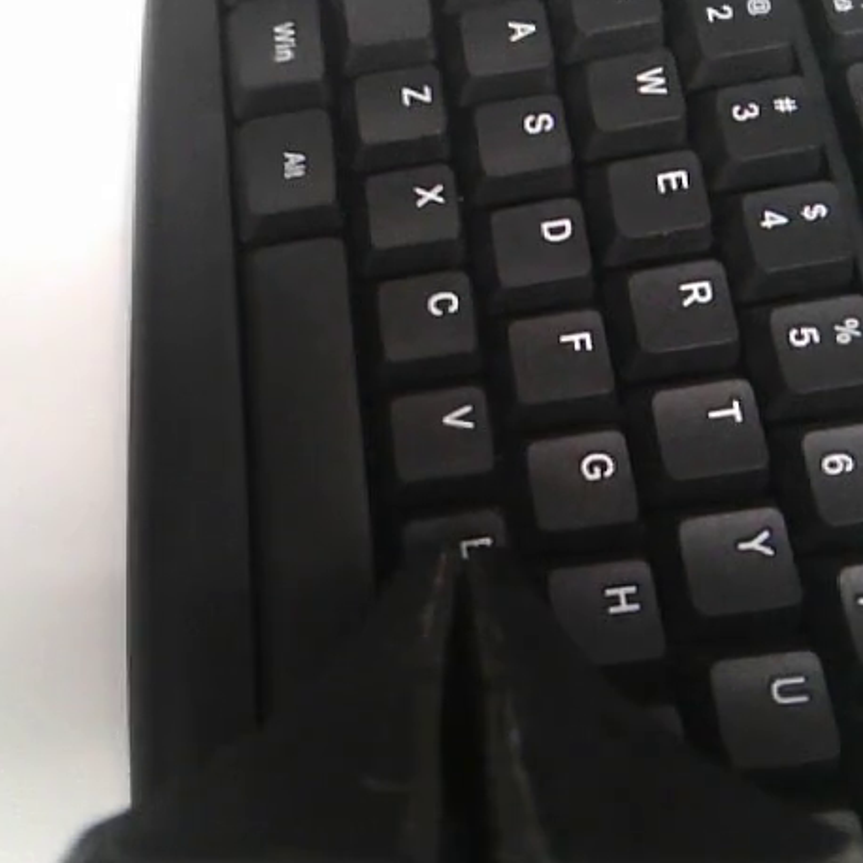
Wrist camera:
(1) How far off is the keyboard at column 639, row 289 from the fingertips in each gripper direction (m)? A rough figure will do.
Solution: Right by 0.03 meters, up by 0.04 meters and forward by 0.04 meters
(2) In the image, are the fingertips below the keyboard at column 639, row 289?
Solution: Yes
